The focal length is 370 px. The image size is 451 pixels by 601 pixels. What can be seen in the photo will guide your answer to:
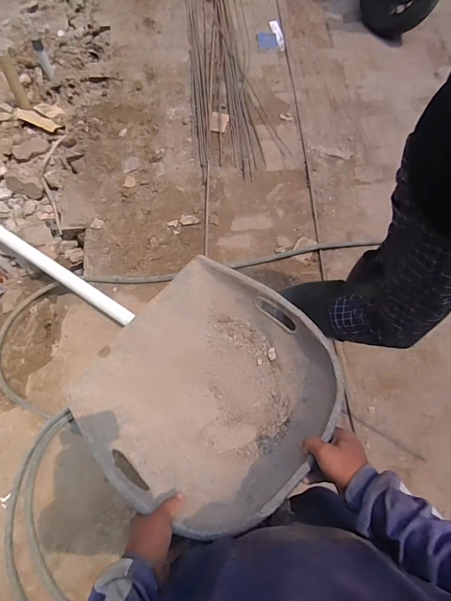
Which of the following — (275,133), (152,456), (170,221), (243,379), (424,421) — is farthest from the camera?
(275,133)

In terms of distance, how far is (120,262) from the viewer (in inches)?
63.96

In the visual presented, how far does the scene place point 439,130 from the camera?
1.790 feet

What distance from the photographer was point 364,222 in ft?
5.500

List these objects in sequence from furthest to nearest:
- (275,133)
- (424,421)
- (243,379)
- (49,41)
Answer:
(49,41) > (275,133) > (424,421) > (243,379)

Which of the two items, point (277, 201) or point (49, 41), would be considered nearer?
point (277, 201)

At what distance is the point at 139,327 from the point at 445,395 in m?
1.298

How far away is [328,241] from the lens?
65.05 inches

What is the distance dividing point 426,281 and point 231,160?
135.3 cm

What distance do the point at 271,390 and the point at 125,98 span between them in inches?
74.72

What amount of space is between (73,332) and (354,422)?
115.9 centimetres

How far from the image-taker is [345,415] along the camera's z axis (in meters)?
1.369

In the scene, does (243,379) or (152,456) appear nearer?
(152,456)

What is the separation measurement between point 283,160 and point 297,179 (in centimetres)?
13.1

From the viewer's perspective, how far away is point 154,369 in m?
0.689

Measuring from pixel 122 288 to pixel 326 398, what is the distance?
1.173 meters

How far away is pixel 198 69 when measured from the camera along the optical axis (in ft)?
6.734

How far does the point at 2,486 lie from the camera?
4.148 ft

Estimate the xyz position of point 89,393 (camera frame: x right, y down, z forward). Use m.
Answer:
(-0.241, 0.165, 0.652)

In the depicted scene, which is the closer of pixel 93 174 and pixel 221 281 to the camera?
pixel 221 281

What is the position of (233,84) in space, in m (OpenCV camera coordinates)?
(0.046, -1.189, 2.017)

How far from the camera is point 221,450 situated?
649mm

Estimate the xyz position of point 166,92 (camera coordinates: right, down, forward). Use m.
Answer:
(-0.321, -1.143, 2.009)
